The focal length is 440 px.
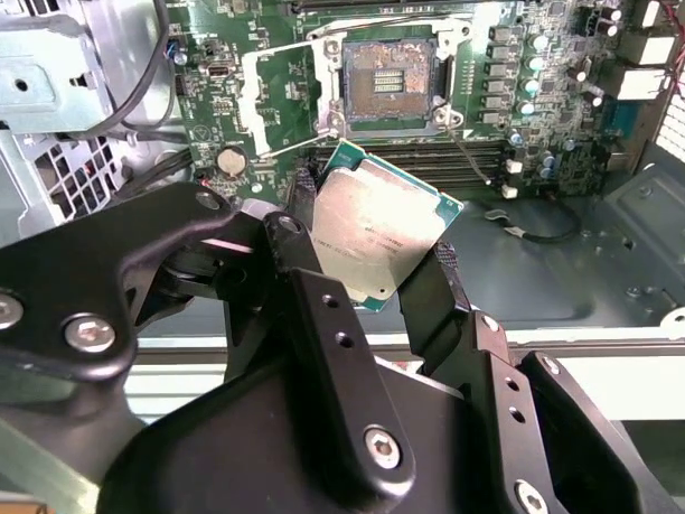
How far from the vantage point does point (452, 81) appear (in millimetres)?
285

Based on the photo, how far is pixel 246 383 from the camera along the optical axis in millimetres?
71

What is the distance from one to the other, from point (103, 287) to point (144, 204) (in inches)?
1.13

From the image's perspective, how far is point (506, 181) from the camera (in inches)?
12.57

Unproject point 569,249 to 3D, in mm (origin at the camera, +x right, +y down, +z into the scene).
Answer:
(148, -5, 289)

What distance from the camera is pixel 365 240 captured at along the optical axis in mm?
146

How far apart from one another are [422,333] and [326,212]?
48 mm

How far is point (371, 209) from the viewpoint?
5.53 inches

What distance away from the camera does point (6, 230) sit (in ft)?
0.864

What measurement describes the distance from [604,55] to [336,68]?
0.171m

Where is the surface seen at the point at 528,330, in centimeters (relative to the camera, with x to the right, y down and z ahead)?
(9.2, 3.6, 21.9)

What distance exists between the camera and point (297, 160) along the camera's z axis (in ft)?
1.062

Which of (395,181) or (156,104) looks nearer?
(395,181)

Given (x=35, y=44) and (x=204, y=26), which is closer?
(x=35, y=44)

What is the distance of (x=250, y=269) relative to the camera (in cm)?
11.1

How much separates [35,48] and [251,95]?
0.341 ft

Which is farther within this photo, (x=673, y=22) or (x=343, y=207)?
(x=673, y=22)
